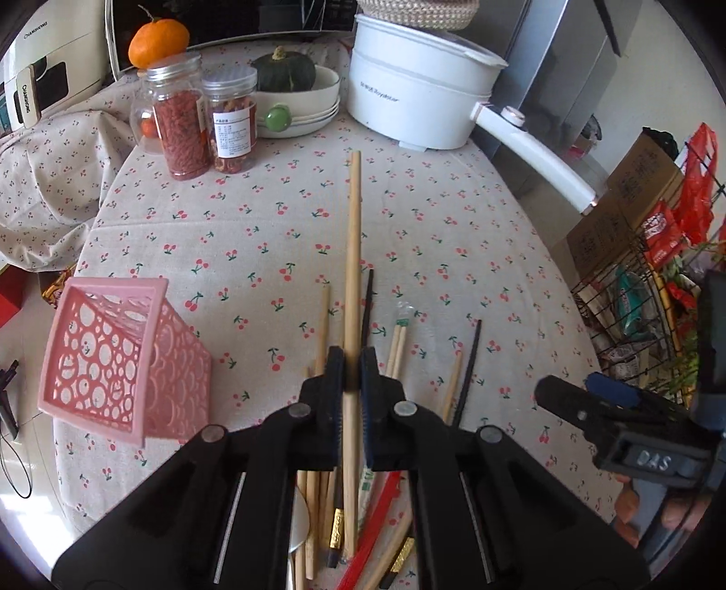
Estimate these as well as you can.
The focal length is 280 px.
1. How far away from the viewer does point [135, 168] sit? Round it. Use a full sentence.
Relative to the camera, point [135, 168] sits at a depth of 11 in.
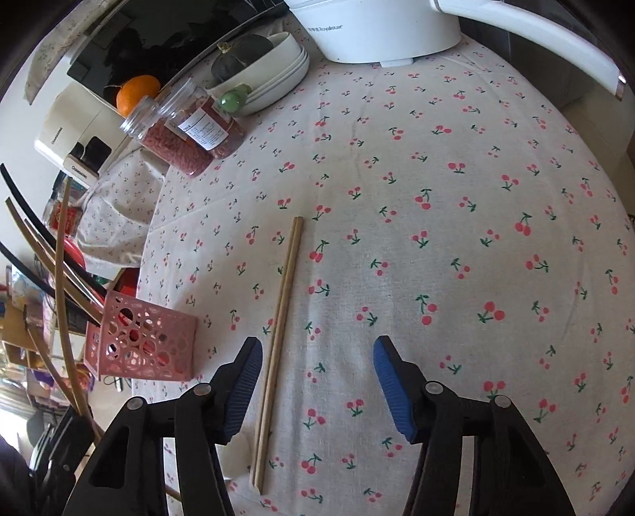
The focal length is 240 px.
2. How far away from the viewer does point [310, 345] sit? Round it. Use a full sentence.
Relative to the camera, point [310, 345] sits at a depth of 6 in.
